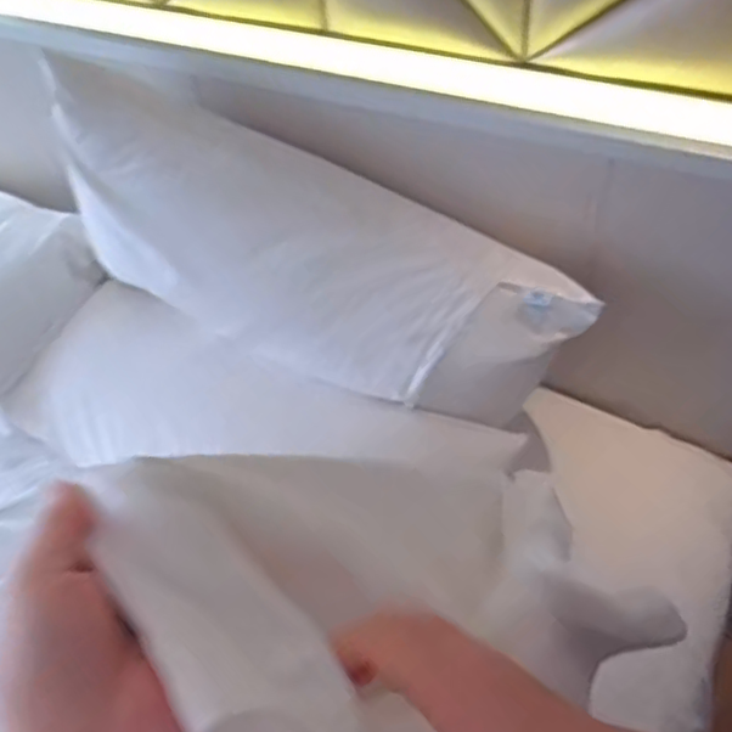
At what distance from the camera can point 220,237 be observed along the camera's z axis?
3.019 ft

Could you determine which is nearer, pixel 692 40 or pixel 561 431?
pixel 692 40

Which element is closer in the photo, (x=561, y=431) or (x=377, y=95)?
(x=377, y=95)

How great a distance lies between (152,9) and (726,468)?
1114 millimetres

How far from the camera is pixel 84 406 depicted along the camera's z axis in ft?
3.492

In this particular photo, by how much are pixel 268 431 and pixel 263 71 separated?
1.631 ft

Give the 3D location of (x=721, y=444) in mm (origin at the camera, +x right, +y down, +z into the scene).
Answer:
(570, 126, 1208)

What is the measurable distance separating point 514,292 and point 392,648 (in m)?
0.659

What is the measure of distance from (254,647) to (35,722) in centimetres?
7.7

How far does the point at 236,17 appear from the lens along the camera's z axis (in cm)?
112.5

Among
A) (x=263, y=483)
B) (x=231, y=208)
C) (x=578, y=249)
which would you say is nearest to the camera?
(x=263, y=483)

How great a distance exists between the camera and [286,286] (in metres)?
0.938

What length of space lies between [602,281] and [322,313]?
1.418ft

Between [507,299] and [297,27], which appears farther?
[297,27]

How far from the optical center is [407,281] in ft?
3.030

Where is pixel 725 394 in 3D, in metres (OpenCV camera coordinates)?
(0.544, 0.043, 1.140)

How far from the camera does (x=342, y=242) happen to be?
36.57 inches

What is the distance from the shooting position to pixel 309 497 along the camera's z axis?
0.415m

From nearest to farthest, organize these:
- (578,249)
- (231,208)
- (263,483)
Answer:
(263,483) < (231,208) < (578,249)

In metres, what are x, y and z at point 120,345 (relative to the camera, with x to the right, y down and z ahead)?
(-0.341, -0.028, 1.047)

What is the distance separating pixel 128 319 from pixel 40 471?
28.0cm

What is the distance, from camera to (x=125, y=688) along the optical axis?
261 mm

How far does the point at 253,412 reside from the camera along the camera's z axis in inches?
38.86
